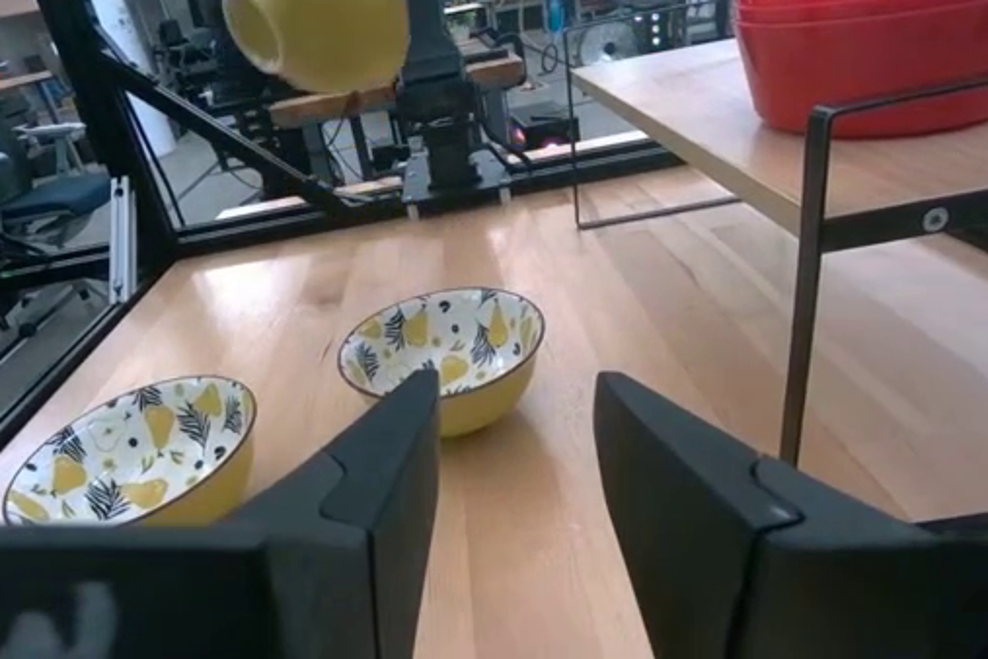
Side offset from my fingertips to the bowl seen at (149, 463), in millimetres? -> 189 millimetres to the left
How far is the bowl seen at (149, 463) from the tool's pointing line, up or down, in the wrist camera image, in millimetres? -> 158 millimetres down
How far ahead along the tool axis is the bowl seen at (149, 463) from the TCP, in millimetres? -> 219 millimetres
